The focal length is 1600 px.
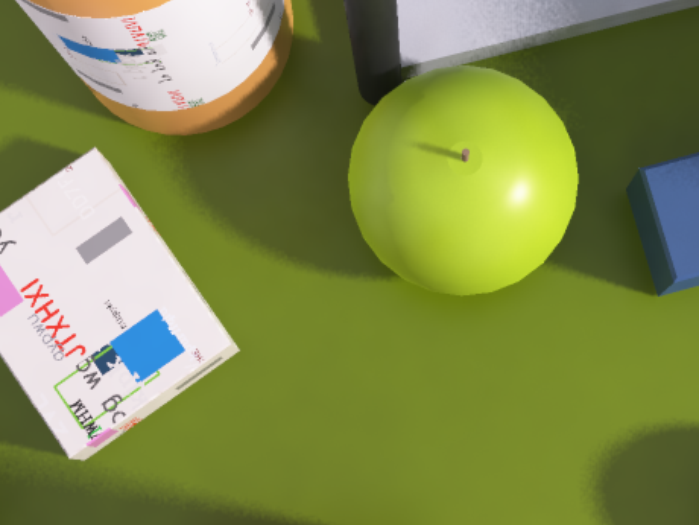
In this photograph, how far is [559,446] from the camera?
0.604 metres

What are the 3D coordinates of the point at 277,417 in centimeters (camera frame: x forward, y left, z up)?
(61.1, 2.7, -5.9)

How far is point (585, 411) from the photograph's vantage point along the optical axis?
60.5 centimetres

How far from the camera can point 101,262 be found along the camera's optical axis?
59.4cm

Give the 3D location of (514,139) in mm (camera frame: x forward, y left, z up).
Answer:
(547, -56, 42)

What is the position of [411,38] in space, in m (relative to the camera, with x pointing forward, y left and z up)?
(0.611, -0.024, 0.085)

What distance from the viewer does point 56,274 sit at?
594mm

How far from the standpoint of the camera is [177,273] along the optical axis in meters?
0.592

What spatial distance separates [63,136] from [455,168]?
0.567 feet

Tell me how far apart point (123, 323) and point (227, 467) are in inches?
2.71

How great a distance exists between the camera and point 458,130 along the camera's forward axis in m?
0.546

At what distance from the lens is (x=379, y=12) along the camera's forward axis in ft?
1.664

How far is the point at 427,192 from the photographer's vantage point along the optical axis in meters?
0.545

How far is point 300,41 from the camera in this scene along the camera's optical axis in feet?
2.072

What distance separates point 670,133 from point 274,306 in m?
0.168
